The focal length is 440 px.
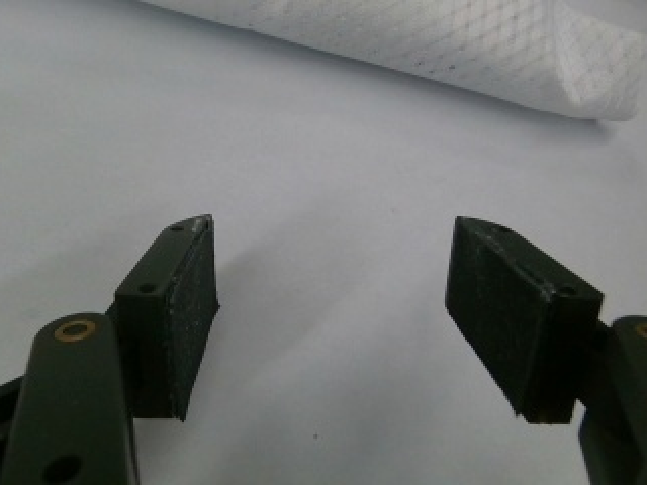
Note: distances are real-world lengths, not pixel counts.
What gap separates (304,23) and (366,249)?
0.288ft

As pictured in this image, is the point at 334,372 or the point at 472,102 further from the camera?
the point at 472,102

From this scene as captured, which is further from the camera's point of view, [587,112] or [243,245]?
[587,112]

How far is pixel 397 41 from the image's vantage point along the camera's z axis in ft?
0.552

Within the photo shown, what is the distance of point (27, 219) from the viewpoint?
118 mm

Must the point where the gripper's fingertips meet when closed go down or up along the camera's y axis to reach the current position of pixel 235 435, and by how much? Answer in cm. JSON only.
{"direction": "down", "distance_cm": 5.0}

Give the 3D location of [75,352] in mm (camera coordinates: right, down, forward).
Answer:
(-36, 16, 61)

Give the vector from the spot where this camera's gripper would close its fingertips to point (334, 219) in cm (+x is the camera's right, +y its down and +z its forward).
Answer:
(0.2, -1.0, 3.5)

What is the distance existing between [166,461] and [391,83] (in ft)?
0.496

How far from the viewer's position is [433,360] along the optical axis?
14.0 centimetres

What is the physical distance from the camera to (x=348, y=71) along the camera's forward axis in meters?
0.171

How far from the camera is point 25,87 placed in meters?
0.131

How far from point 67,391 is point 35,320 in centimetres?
7.1

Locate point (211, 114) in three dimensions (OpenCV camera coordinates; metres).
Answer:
(-0.039, -0.044, 0.147)

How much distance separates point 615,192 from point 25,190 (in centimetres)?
21.9

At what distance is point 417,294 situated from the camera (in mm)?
147

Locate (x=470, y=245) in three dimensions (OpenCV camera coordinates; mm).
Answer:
(31, 1, 95)

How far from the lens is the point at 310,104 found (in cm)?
16.0

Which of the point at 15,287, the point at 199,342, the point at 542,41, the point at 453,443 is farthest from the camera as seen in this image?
the point at 542,41

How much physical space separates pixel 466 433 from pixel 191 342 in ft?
0.309

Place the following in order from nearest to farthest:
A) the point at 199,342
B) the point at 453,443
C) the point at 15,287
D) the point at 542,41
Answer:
the point at 199,342, the point at 15,287, the point at 453,443, the point at 542,41

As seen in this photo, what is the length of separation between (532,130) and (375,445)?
0.142 metres

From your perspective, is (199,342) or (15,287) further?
(15,287)

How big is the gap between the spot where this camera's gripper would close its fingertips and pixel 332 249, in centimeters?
3.1

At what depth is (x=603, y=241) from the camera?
7.03 inches

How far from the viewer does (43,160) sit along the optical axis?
12.5cm

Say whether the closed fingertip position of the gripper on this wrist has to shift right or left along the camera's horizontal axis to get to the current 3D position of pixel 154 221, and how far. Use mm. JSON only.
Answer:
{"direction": "left", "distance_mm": 52}
